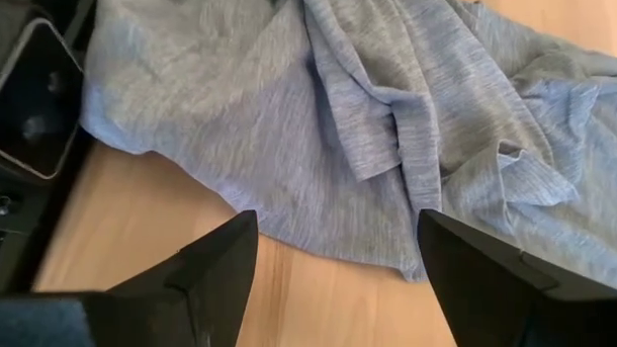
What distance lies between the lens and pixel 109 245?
0.434ft

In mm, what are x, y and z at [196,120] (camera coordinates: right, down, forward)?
(-46, -22, 135)

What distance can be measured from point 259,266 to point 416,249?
8.2cm

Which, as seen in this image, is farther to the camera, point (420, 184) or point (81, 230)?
point (420, 184)

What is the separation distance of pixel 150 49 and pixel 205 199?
0.223ft

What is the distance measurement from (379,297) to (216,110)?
12.0 centimetres

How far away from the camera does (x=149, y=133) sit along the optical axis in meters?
0.126

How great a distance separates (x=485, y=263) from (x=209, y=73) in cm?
13.1

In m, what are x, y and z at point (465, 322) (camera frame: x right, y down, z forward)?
(0.039, 0.037, 0.080)

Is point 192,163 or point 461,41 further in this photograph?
point 461,41

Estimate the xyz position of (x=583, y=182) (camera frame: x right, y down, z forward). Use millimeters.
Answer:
(200, 7, 237)

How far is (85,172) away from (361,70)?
13.3 cm

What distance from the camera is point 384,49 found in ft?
0.574

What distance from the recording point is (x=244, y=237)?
0.086 metres

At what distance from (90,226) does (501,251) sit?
14.5cm

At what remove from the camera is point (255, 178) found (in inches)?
5.90

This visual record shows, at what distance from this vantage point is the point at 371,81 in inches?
6.66

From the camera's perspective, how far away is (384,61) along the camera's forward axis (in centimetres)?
17.3

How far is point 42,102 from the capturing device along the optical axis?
110mm

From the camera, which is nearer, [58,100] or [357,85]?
[58,100]

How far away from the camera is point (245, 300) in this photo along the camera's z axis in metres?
0.089
